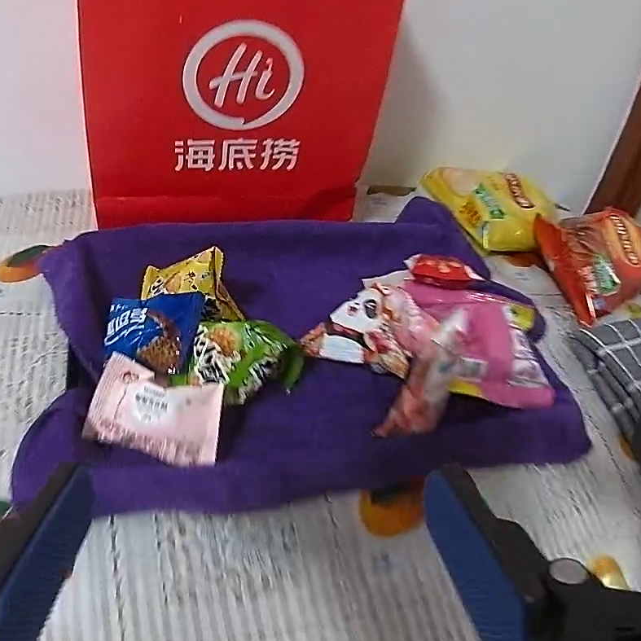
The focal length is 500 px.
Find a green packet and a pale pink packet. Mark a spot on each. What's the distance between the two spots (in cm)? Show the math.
Green packet: at (237, 357), depth ≈ 28.6 cm
Pale pink packet: at (174, 423), depth ≈ 26.6 cm
Offset in the image plane ≈ 4.9 cm
Depth offset = 28.6 − 26.6 = 2.0 cm
Distance = √(offset in the image plane² + depth offset²) = √(4.9² + 2.0²) = 5.3 cm
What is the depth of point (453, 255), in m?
0.413
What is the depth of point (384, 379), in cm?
34.3
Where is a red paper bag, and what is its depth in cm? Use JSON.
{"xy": [237, 45], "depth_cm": 29.4}
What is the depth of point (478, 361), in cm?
30.3
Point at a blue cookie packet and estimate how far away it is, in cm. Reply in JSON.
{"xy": [151, 331], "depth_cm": 29.6}
